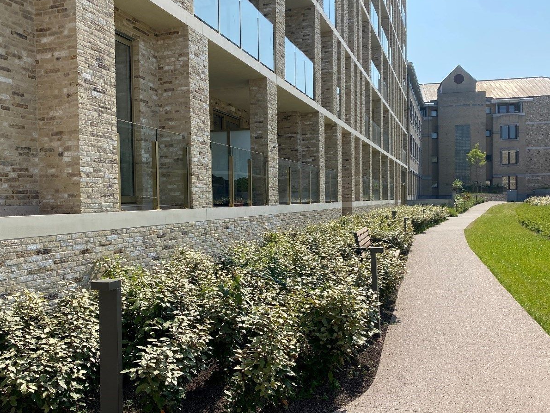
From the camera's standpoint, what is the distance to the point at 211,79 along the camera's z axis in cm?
1353

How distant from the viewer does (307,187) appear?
16427 mm

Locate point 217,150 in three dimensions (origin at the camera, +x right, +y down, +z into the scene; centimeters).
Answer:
(-126, -122, 1036)

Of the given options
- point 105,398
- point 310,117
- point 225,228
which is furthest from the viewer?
point 310,117

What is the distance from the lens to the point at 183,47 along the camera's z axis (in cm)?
941

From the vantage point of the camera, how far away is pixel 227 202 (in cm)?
1077

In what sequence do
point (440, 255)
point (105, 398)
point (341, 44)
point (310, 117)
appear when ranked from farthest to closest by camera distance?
1. point (341, 44)
2. point (310, 117)
3. point (440, 255)
4. point (105, 398)

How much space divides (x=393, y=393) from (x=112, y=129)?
5.26m

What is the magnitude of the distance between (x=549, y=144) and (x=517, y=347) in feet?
229

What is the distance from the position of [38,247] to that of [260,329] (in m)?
3.03

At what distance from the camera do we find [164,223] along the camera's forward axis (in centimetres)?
821

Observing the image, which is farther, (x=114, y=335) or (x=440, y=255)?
(x=440, y=255)

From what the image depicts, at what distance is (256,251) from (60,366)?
5.28 meters

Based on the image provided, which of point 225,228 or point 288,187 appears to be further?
point 288,187

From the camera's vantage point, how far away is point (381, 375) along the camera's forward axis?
4.87 m

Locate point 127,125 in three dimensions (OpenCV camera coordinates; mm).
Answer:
(-2307, -1271, 7412)

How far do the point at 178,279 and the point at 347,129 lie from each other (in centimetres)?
1750

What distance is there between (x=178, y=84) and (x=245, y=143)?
450cm

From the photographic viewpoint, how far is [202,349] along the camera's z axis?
13.6ft

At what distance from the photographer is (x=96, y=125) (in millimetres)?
6689

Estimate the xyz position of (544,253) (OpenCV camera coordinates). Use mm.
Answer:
(8027, 1397, 13874)

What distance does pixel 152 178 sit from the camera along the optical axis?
8.04 metres

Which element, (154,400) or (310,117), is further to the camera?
(310,117)
